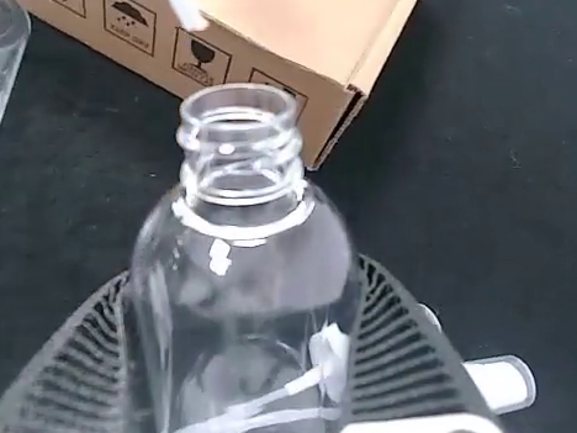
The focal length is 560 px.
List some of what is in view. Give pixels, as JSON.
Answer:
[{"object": "uncapped bottle", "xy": [239, 174]}]

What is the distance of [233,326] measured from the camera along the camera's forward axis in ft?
0.325

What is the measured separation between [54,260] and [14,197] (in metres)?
0.028

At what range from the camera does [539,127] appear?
0.278 m

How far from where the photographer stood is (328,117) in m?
0.201

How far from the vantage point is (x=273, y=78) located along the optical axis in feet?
0.662

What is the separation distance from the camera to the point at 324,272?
10.3 centimetres

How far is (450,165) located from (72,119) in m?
0.161

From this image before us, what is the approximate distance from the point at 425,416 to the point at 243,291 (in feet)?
0.113

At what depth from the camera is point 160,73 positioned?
0.222 meters

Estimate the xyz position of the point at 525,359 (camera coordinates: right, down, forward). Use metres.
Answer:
(0.089, 0.053, 0.220)

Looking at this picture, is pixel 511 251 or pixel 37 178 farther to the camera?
pixel 511 251

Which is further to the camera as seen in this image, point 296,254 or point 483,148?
point 483,148

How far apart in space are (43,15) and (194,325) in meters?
0.181

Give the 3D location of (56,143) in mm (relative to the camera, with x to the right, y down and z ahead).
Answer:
(-86, -27, 203)

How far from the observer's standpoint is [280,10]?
0.884 ft

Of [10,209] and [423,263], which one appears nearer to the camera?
[10,209]

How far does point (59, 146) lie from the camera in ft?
0.666
